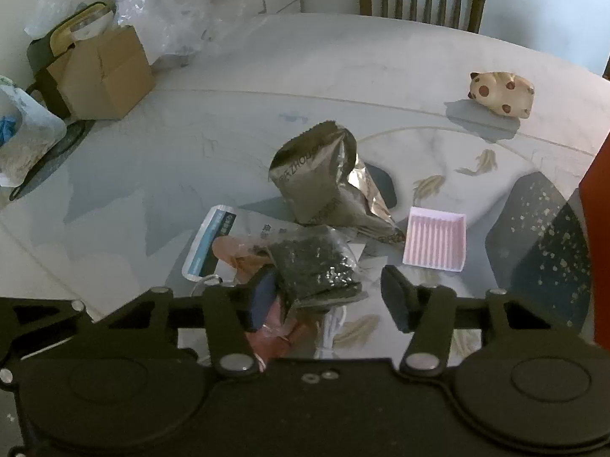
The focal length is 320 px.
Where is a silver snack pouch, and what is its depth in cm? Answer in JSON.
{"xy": [317, 171], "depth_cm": 18.1}
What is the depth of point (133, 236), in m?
0.224
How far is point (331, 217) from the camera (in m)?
0.198
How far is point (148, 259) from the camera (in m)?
0.209
